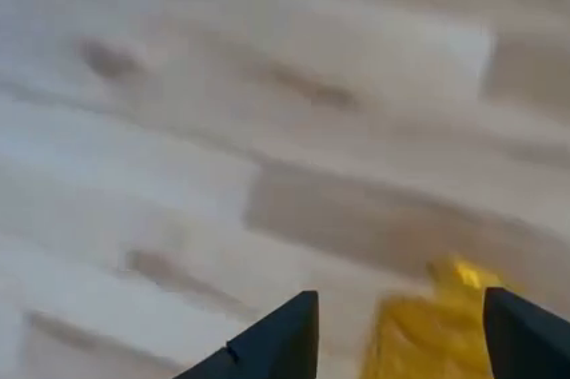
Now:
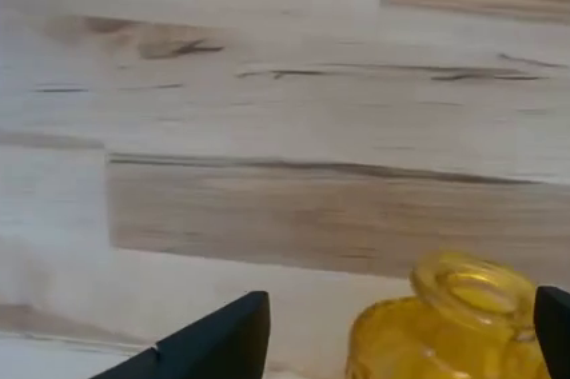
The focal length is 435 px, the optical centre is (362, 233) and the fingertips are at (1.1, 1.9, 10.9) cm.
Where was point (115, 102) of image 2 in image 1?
[278, 124]
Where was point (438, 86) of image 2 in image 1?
[513, 157]
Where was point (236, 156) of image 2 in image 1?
[354, 178]
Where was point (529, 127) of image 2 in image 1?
out of view
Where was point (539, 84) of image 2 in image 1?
out of view
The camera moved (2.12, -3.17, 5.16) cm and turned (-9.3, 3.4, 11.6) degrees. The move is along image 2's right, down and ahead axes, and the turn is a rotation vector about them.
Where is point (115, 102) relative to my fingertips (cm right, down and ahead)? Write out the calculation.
In image 1: (278, 124)
Lens distortion: small
With the camera's turn undone = (278, 124) rotated by (9.3, -3.4, -11.6) degrees = (217, 67)
Shift in x = 217 - 115 = 102 px
Pixels from centre = 217 - 362 = -145 px
Depth = (focal length · move right - pixels from centre · move ahead) / shift = (435 · 2.12 - (-145) · 5.16) / 102 = (922.2 - (-748.2)) / 102 = 1670.4 / 102 = 16.4 cm
Right of the camera = (x - centre x) · depth / focal length = (115 - 362) · 16.4 / 435 = -9.3 cm
Down from the camera = (y - centre y) · depth / focal length = (102 - 233) · 16.4 / 435 = -4.9 cm
Offset = (right, down, depth) - fingertips = (-9.3, -4.9, 16.4) - (1.1, 1.9, 10.9) = (-10.4, -6.8, 5.5) cm
Between the fingers? no
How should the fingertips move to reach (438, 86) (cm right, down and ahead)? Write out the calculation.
In image 1: (513, 157)
Lens distortion: small
With the camera's turn undone = (513, 157) rotated by (9.3, -3.4, -11.6) degrees = (465, 56)
Shift in y = 56 - 86 = -30 px
Pixels from centre = 56 - 233 = -177 px
Depth = (focal length · move down - pixels from centre · move ahead) / shift = (435 · (-3.17) - (-177) · 5.16) / (-30) = (-1378.95 - (-913.32)) / (-30) = -465.63 / (-30) = 15.5 cm
Right of the camera = (x - centre x) · depth / focal length = (438 - 362) · 15.5 / 435 = 2.7 cm
Down from the camera = (y - centre y) · depth / focal length = (86 - 233) · 15.5 / 435 = -5.2 cm
Offset = (right, down, depth) - fingertips = (2.7, -5.2, 15.5) - (1.1, 1.9, 10.9) = (1.6, -7.1, 4.6) cm
Between the fingers? no
